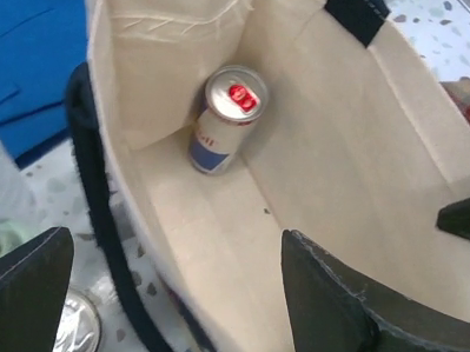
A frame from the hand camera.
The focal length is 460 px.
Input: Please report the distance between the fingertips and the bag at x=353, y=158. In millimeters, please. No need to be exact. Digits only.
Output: 220
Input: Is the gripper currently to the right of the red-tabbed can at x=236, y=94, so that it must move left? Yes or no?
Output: no
